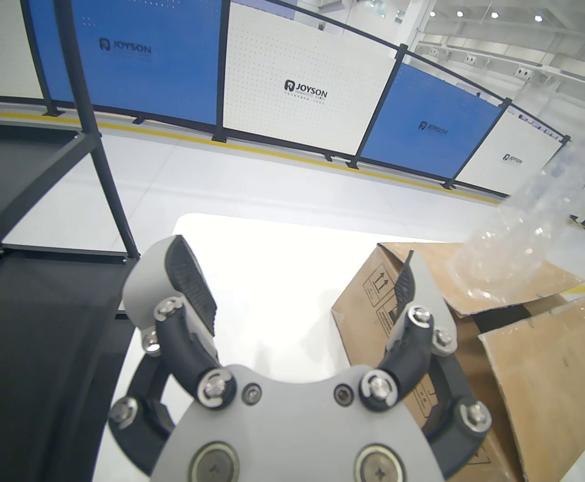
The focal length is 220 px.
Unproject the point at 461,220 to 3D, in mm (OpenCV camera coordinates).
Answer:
(1747, -220, 2278)

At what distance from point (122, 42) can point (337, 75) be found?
68.09 inches

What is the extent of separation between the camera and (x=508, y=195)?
3207 mm

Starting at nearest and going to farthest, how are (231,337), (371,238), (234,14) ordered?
(231,337), (371,238), (234,14)

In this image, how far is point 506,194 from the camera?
10.441 feet

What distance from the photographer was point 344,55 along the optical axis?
1.784 metres

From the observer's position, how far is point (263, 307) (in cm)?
33.9

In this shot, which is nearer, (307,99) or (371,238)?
(371,238)

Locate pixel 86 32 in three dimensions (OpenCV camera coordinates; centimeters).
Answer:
(-157.1, -154.8, 140.0)

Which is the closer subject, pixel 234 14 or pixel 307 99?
pixel 234 14

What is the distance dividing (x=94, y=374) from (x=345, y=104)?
8.084ft

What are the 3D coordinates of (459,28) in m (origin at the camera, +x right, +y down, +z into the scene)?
(2.523, -3.353, 3.034)

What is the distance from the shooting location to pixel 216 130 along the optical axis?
6.798ft

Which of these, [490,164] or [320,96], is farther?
[490,164]

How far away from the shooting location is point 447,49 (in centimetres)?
300.6

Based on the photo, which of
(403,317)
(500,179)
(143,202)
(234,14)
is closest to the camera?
(403,317)

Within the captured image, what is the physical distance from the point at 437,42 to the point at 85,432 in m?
5.110

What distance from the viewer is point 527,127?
2.401 meters

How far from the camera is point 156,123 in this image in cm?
204.2

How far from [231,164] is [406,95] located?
1.823m

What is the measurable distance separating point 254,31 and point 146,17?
2.574 feet

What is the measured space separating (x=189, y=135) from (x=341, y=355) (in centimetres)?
237.6

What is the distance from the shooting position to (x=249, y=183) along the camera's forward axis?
1731 millimetres
